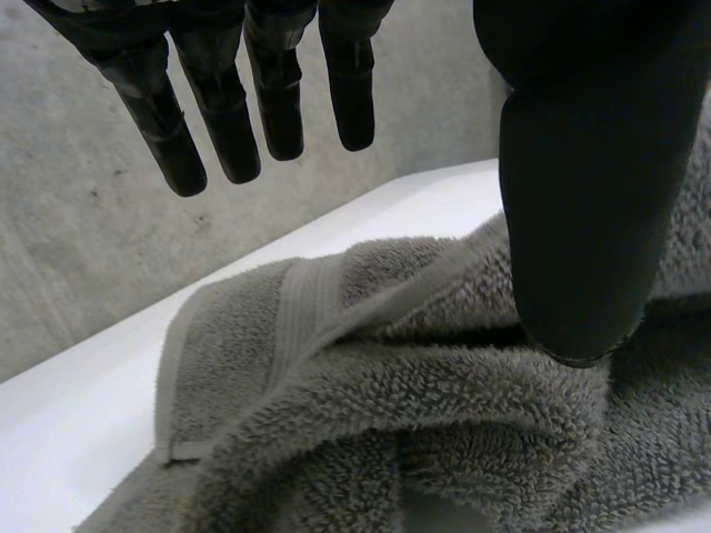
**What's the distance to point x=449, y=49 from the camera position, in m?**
1.037

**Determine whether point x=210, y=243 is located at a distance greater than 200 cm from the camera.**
Nope.

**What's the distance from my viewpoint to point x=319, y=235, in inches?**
24.4

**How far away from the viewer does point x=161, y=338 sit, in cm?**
41.4

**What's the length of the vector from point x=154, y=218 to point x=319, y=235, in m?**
0.219

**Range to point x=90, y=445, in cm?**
26.0

